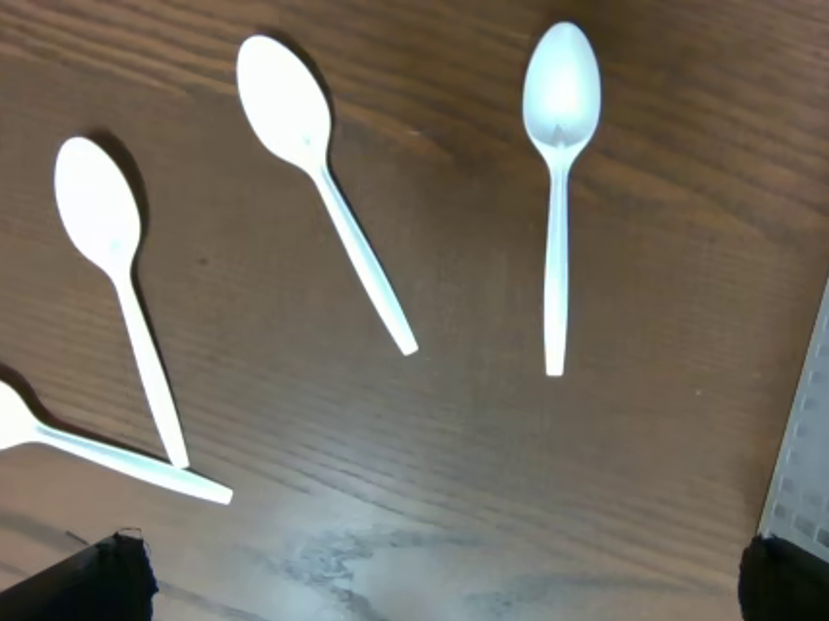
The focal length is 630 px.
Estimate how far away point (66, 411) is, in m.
0.319
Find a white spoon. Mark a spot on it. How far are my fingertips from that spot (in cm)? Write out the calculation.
Where the fingertips would meet: pixel (433, 572), depth ≈ 9.5 cm
White spoon: pixel (95, 202), depth ≈ 30.6 cm
Ahead = object depth − fingertip depth = 30.6 − 9.5 = 21.1 cm
Right of the fingertips ≈ -16.7 cm
Down from the fingertips ≈ -10.6 cm
Total distance = √(ahead² + right² + down²) = √(21.1² + (-16.7)² + (-10.6)²) = 28.9 cm
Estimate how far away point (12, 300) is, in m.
0.317
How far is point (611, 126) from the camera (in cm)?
31.2
